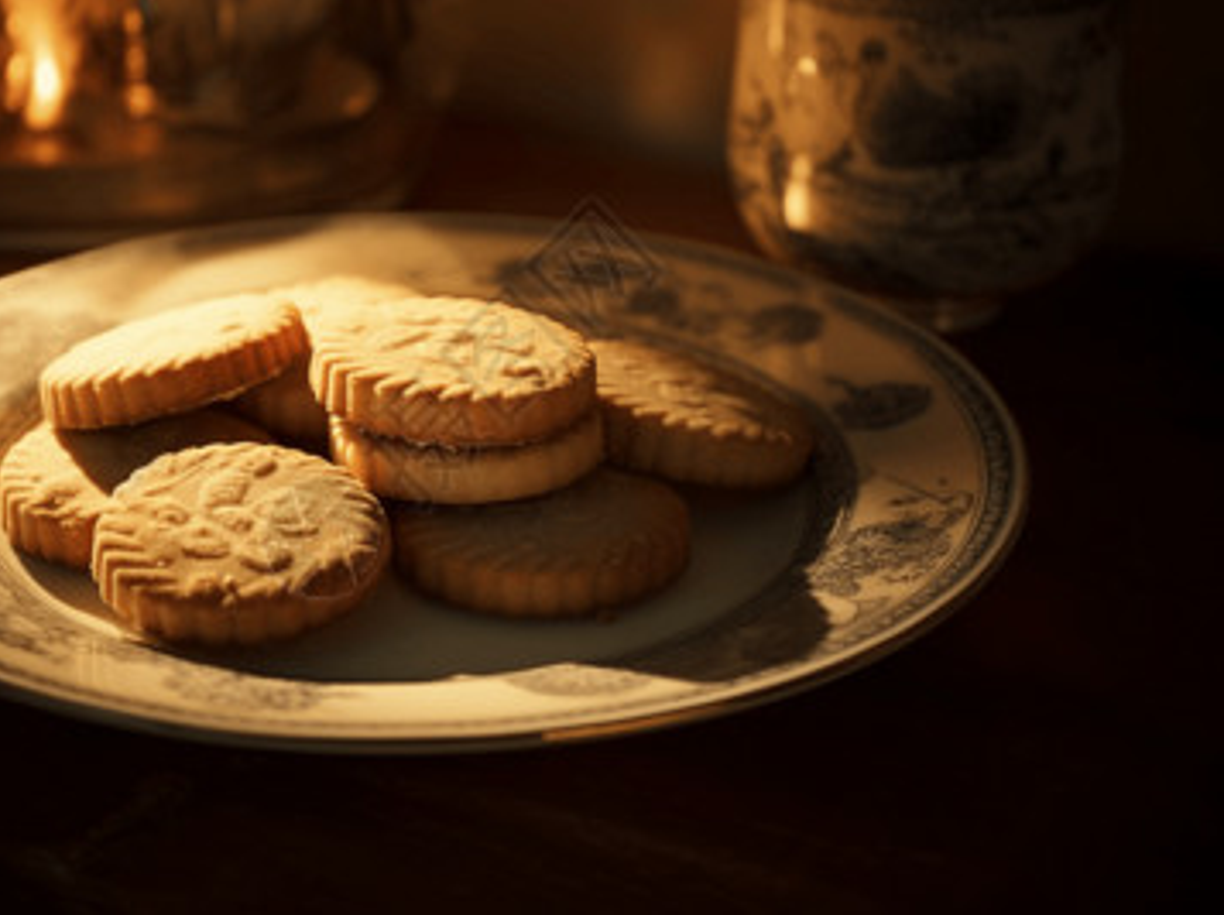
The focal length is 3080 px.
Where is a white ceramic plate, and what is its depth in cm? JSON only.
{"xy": [406, 649], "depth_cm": 55.5}
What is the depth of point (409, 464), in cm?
57.5
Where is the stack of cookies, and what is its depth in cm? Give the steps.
Location: (375, 464)
Endpoints: (5, 471), (807, 443)
Size in pixels = sqrt((807 - 5)**2 + (471 - 443)**2) = 802 px
Actual size ~ 15.0 cm
Distance = focal length * actual size / size in pixels = 3080 * 15.0 / 802 = 57.6 cm
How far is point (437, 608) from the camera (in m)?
0.568
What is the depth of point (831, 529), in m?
0.584
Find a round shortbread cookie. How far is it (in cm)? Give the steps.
Location: (238, 546)
Endpoints: (94, 560), (389, 532)
Size in pixels = sqrt((389 - 94)**2 + (560 - 532)**2) = 296 px
Actual size ~ 5.3 cm
Distance = focal length * actual size / size in pixels = 3080 * 5.3 / 296 = 55.1 cm
